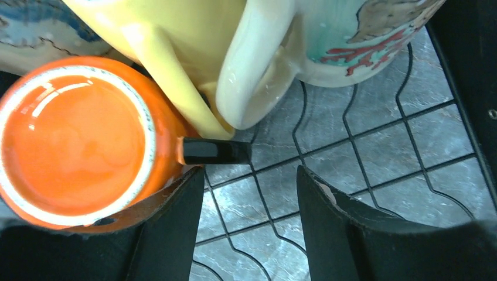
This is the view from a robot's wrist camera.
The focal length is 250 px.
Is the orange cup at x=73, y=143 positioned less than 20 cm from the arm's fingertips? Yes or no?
Yes

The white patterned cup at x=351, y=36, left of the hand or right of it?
Right

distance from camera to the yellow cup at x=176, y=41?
About 10 cm

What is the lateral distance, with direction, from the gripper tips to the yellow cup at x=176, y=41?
3 cm left

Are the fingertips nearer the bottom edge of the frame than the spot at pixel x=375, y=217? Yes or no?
No

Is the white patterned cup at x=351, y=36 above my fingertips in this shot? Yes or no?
Yes

